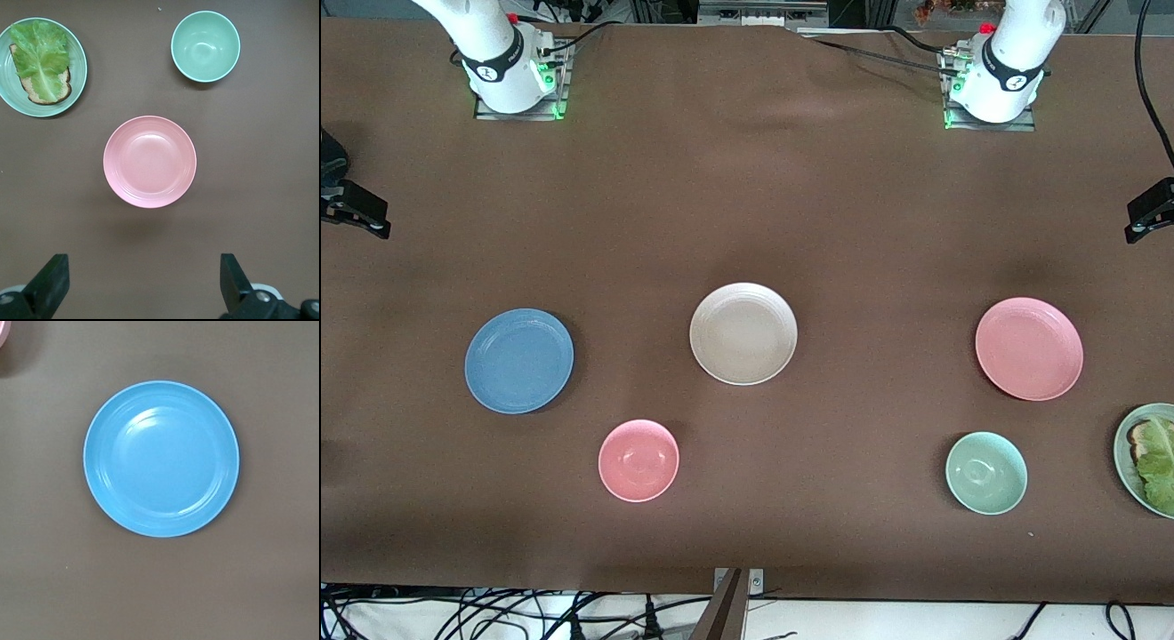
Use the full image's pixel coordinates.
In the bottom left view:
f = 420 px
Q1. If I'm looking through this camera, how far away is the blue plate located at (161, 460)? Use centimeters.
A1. I'd say 56.3 cm.

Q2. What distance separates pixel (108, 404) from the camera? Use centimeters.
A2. It's roughly 54.6 cm from the lens.

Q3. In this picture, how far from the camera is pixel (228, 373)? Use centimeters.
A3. It's about 54.5 cm away.

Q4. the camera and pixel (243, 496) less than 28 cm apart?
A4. nope

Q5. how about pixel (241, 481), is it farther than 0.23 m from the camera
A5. yep

